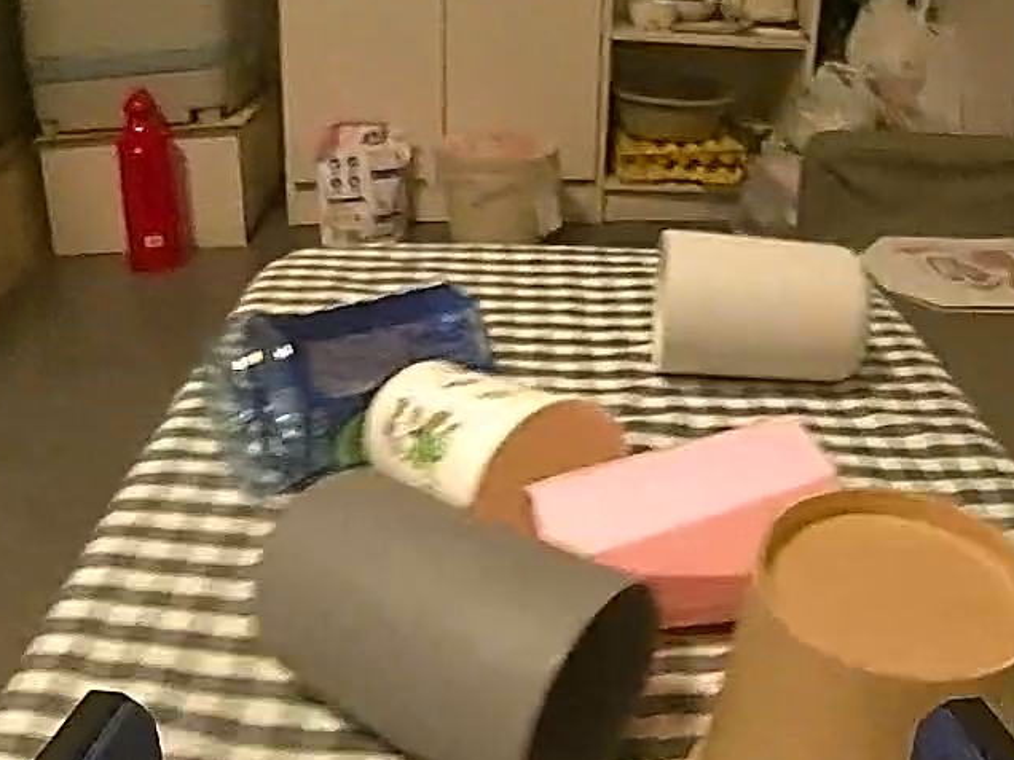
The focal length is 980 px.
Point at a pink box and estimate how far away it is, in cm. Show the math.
Location: (679, 518)
Edge pixels: (670, 446), (718, 623)
Size in pixels = √((718 - 670)² + (623 - 446)²) = 183 px
Real size ≈ 5.8 cm
Distance = focal length × real size / size in pixels = 980 × 5.8 / 183 = 31.1 cm
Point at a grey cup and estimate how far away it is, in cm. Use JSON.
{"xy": [493, 654], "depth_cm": 22.8}
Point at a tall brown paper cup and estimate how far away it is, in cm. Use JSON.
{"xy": [892, 604], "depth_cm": 21.3}
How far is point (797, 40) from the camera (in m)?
2.052
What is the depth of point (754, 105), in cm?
221.8
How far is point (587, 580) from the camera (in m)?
0.239
